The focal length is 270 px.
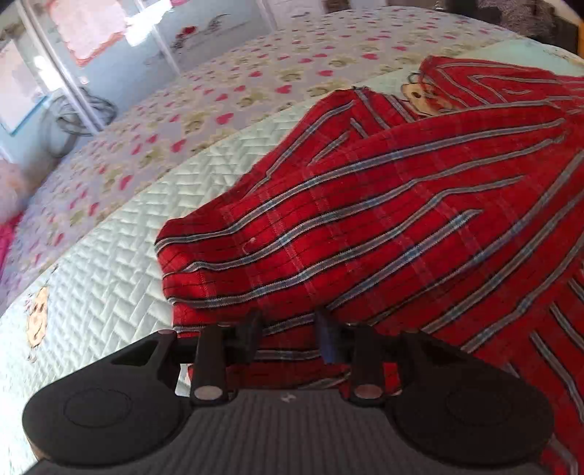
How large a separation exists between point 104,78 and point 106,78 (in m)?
0.010

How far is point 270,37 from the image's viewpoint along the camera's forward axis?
2.095ft

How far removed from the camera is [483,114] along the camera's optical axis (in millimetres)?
163

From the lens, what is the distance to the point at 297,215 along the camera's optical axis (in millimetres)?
157

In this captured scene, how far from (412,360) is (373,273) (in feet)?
0.220

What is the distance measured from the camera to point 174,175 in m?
0.276

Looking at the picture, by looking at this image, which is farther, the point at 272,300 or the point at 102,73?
the point at 102,73

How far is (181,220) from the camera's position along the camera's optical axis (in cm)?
17.6

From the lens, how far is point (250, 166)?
23.0cm

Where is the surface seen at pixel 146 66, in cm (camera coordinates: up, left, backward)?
(112.6, 89.2, -124.9)

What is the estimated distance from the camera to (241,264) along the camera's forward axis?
15.7cm

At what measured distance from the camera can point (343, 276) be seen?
0.136 m

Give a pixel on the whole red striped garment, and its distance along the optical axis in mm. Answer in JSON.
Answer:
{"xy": [383, 226], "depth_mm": 143}

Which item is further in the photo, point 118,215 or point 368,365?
point 118,215

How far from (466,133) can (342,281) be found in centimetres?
15.4

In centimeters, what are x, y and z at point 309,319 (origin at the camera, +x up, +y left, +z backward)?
(-3.7, -1.1, -13.4)

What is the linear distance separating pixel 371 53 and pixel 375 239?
403mm
